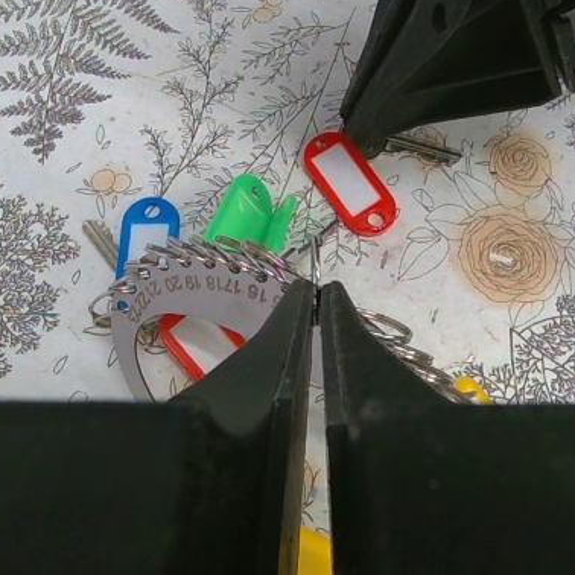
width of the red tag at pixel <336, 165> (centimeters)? About 2.1cm.
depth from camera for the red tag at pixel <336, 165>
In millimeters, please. About 239mm.
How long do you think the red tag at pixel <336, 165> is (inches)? About 1.9in.
